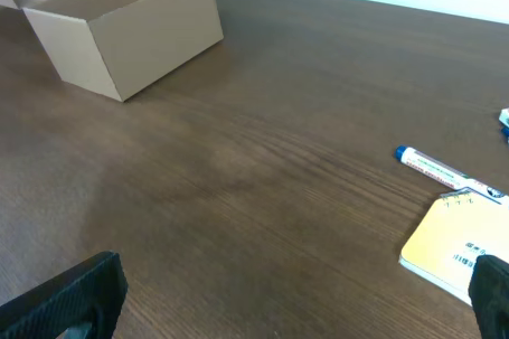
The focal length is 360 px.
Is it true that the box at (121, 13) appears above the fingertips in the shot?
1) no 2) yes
2
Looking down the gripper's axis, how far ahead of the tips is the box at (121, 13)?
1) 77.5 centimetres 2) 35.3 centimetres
2
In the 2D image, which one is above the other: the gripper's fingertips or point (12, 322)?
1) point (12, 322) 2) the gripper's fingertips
2
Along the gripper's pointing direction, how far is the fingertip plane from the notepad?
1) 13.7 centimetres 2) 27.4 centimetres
1
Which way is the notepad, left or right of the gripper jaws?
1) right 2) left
1
